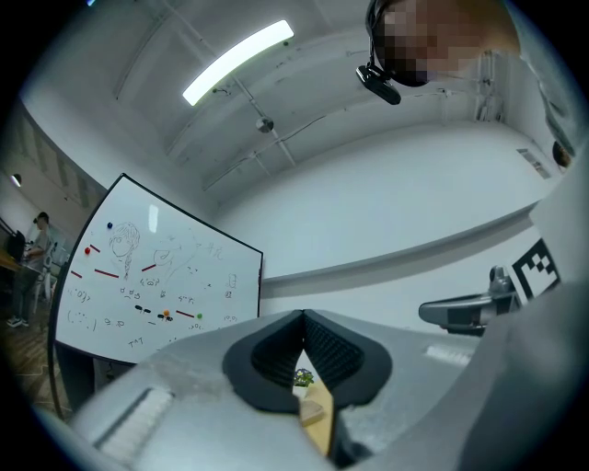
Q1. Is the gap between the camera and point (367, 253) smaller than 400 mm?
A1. Nope

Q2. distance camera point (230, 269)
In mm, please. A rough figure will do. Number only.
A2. 898

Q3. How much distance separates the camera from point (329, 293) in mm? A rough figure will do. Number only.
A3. 1006

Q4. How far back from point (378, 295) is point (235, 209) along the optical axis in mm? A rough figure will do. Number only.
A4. 1244

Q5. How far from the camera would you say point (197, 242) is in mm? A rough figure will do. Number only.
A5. 750

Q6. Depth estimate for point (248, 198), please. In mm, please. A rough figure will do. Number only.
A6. 2009

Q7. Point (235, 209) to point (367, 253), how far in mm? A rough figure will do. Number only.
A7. 1986

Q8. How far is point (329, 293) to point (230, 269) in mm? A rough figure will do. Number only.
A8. 745

